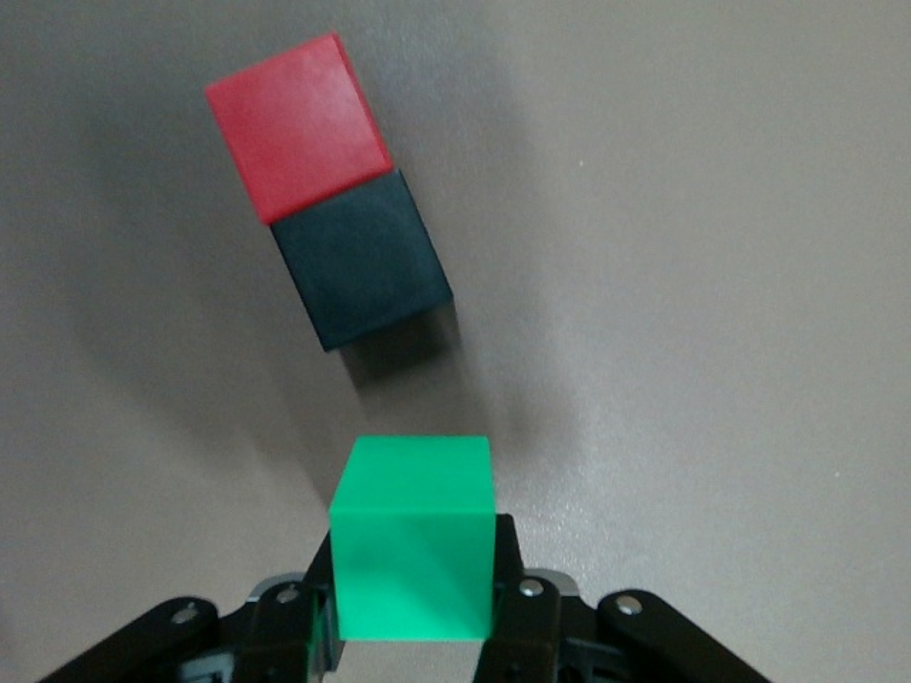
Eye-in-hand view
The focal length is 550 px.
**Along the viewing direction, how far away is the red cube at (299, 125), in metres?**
0.119 m

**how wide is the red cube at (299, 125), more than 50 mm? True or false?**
false

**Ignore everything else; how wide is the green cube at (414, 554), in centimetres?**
3.3 cm

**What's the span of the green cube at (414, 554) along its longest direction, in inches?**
1.9 in

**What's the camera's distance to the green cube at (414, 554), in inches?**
4.4 in

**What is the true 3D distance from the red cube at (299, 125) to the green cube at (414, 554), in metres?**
0.094 m

